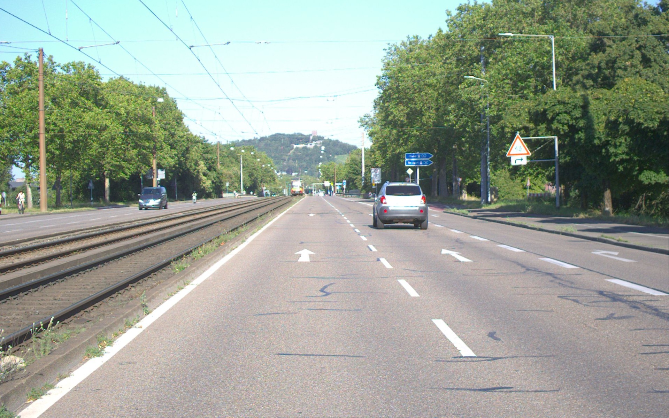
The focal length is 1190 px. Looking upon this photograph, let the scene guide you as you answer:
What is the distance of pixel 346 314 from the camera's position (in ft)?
46.9

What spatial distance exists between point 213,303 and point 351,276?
16.6ft

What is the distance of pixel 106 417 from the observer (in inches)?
312

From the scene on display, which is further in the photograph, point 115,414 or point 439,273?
point 439,273

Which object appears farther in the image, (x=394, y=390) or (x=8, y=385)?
(x=394, y=390)

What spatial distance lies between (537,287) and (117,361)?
912cm

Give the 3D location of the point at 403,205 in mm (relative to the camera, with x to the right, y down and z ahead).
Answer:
(2480, 29, 41772)

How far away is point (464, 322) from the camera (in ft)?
43.9

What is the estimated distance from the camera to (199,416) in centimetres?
806

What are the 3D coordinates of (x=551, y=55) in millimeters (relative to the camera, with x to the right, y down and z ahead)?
(13027, -8775, 70827)

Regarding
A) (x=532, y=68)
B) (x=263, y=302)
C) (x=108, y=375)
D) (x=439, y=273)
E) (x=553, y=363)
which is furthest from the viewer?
(x=532, y=68)

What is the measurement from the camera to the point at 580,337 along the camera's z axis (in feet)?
39.7

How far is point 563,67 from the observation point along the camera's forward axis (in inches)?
2763

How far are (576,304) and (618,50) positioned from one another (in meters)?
50.9

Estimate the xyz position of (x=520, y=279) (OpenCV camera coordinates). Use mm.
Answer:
(3121, 1225, 19782)

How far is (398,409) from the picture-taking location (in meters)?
8.17

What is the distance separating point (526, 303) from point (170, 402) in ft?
26.4

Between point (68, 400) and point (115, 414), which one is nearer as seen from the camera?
point (115, 414)

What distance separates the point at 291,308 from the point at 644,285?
21.0 ft

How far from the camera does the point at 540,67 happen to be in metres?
71.6

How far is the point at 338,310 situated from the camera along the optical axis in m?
14.7

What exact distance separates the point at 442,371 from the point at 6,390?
3.63 metres

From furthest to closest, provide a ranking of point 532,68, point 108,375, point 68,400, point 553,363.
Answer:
point 532,68 → point 553,363 → point 108,375 → point 68,400
